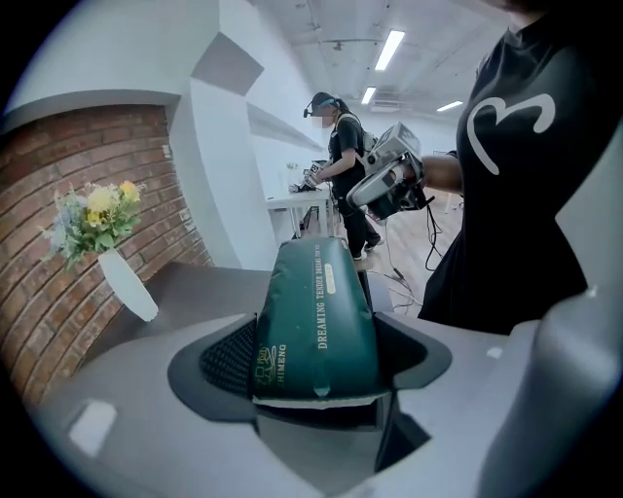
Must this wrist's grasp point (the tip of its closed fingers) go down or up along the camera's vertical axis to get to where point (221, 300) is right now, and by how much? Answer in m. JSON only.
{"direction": "down", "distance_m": 0.074}

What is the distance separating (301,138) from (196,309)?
2673mm

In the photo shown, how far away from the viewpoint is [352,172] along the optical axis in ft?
3.281

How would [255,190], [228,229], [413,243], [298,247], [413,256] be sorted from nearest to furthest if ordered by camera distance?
[298,247], [228,229], [255,190], [413,256], [413,243]

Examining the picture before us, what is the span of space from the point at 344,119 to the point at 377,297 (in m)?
1.156

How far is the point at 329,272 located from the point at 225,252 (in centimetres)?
72.1

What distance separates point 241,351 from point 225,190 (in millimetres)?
700

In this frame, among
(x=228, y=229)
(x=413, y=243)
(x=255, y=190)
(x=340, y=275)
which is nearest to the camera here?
(x=340, y=275)

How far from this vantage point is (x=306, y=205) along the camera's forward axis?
41.94 inches

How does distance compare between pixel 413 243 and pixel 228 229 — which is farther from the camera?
pixel 413 243

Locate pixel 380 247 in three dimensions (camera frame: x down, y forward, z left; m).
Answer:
(-0.010, 1.924, -0.919)

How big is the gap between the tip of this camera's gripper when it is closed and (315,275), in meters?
0.032

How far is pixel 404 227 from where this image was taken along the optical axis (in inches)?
93.63

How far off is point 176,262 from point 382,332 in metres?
0.714

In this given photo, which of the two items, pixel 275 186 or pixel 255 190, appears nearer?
pixel 255 190

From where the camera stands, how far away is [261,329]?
8.5cm

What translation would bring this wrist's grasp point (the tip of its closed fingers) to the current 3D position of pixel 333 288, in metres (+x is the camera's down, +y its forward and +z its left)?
(-0.024, -0.004, -0.007)

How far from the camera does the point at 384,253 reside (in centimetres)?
181.1

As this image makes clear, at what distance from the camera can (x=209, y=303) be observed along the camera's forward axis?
302 millimetres

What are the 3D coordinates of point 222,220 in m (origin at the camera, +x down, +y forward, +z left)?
(-0.123, 0.579, 0.400)

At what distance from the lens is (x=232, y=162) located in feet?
1.958

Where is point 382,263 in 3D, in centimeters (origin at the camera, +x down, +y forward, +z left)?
(17.8, 165.5, -81.8)

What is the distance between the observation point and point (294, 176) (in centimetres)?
157.4

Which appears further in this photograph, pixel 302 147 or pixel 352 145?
pixel 302 147

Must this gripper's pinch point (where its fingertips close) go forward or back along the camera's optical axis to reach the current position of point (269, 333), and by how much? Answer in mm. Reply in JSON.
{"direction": "back", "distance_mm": 29}

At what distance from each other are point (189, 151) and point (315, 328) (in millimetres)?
744

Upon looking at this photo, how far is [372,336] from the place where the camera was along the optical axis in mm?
79
